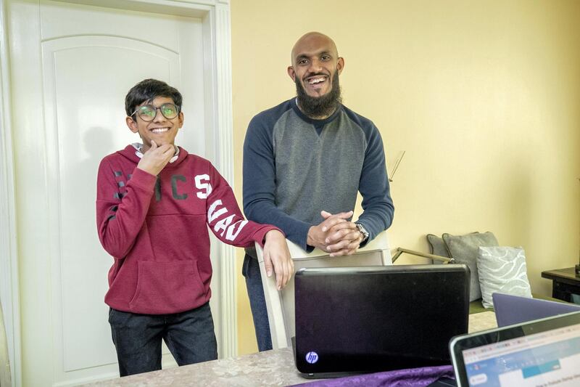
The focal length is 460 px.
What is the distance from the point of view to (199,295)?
4.79 ft

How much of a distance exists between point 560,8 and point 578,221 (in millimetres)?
1800

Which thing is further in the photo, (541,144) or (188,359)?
(541,144)

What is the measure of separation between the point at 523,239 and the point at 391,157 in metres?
1.50

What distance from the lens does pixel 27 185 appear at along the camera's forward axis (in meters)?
2.13

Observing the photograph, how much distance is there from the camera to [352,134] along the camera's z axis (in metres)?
1.63

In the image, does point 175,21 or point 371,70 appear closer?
point 175,21

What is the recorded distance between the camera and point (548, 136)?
147 inches

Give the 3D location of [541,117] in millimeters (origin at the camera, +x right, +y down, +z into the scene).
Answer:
(2036, -609, 3691)

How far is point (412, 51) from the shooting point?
3.04 meters

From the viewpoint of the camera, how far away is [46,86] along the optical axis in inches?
84.7

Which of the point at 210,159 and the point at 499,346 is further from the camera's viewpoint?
the point at 210,159

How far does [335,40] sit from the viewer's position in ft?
9.05

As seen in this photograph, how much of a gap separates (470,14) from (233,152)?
210cm

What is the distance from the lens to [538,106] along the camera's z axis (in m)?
3.67

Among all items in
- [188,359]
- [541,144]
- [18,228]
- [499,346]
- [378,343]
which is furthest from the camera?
[541,144]

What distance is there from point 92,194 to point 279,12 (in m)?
1.40

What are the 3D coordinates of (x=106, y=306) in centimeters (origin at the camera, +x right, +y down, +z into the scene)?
(-92, 57, 230)

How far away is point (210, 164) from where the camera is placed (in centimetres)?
162

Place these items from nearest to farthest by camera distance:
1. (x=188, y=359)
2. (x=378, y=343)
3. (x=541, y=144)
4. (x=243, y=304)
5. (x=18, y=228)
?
(x=378, y=343)
(x=188, y=359)
(x=18, y=228)
(x=243, y=304)
(x=541, y=144)

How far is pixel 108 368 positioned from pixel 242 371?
5.48 ft

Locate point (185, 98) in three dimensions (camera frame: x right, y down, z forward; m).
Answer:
(-0.56, -0.51, 2.47)

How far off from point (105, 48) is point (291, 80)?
989mm
